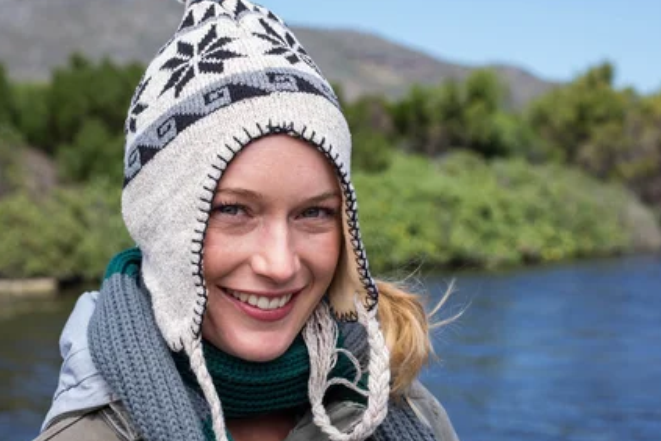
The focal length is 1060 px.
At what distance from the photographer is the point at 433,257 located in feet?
88.0

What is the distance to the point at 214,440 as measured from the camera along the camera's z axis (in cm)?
161

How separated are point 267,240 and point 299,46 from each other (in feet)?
1.05

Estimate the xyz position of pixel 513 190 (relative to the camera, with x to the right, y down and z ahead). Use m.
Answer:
(5.48, -0.91, 32.00)

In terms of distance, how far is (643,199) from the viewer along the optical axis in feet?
126

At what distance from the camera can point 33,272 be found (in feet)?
72.5

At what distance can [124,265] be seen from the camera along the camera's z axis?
179 centimetres

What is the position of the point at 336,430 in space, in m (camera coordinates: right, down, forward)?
(0.01, 0.34, 1.70)

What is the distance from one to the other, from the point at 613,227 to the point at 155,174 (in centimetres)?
3029

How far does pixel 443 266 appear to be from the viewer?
90.7ft

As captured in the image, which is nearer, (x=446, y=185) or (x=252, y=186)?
(x=252, y=186)

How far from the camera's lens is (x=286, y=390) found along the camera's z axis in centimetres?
172

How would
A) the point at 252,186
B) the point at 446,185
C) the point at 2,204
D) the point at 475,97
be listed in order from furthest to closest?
the point at 475,97 > the point at 446,185 > the point at 2,204 > the point at 252,186

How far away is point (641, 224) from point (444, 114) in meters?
8.64

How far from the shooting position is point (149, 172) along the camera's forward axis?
162 cm

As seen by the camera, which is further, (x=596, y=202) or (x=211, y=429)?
(x=596, y=202)

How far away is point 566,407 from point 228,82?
11200 millimetres

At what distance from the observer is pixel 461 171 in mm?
32262

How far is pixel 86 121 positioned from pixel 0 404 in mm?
18977

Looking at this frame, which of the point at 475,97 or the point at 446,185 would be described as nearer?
the point at 446,185

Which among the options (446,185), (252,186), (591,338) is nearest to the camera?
(252,186)

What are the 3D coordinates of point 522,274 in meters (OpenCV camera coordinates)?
(4.58, 1.29, 25.37)

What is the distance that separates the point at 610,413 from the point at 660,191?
28389 millimetres
